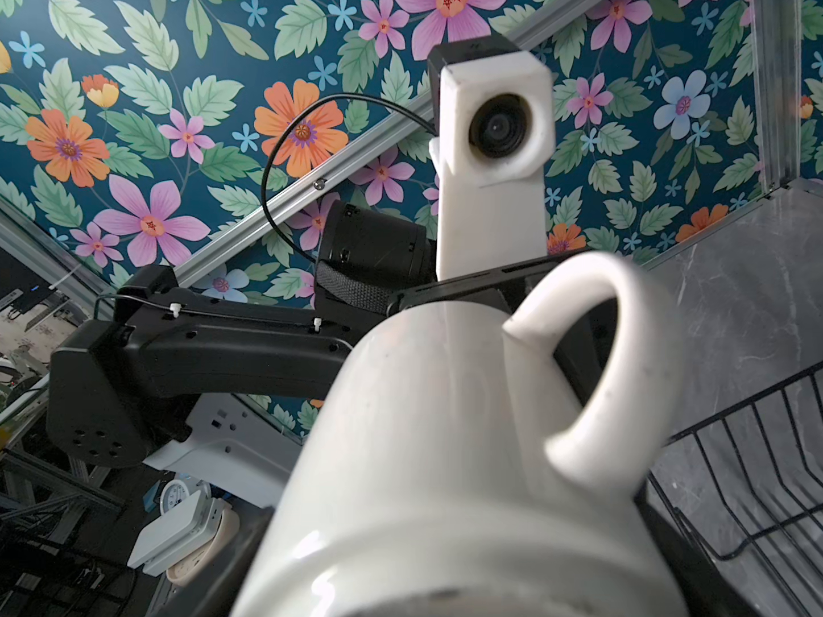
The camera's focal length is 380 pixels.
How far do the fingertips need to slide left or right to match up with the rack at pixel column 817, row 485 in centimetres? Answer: 34.0 cm right
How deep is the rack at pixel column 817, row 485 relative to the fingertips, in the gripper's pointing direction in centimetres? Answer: 18.8 cm
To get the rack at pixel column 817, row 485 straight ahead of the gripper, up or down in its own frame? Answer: down
